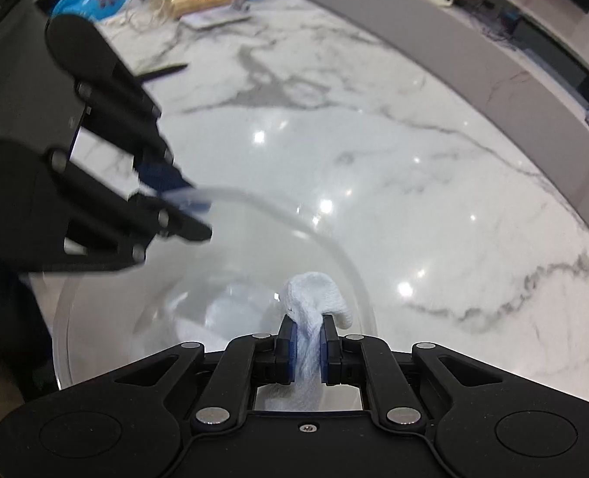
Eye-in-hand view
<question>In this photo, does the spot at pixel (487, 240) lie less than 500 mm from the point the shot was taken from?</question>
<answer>Yes.</answer>
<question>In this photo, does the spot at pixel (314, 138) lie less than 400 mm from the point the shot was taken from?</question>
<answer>Yes.</answer>
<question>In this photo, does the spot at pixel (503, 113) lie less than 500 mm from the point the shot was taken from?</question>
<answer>No.</answer>
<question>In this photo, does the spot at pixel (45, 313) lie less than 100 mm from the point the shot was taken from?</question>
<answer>No.</answer>
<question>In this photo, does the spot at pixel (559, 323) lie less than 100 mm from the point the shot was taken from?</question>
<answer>No.</answer>
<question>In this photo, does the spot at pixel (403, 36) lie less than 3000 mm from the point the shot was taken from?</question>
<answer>Yes.</answer>
